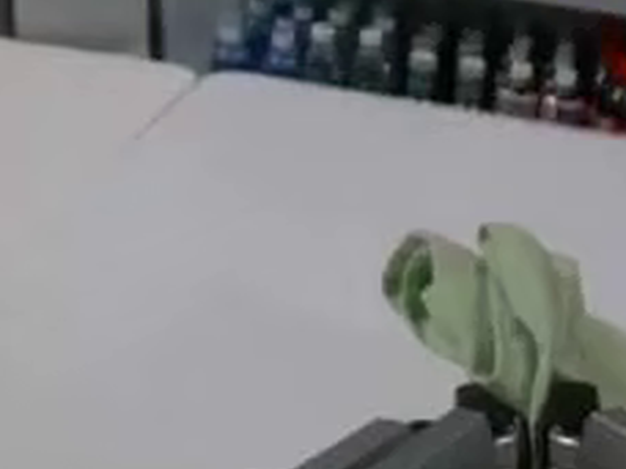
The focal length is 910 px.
So which is further, point column 6, row 226 or point column 588, row 111?

Point column 588, row 111

Could you estimate how far point column 223, row 322 is from the camera?

0.411 m

Answer this for the image: point column 168, row 456 closer to the camera than point column 624, row 341? Return a boolean.

True

quick q: point column 53, row 346 farther from cam than point column 542, row 75? Return a boolean.

False

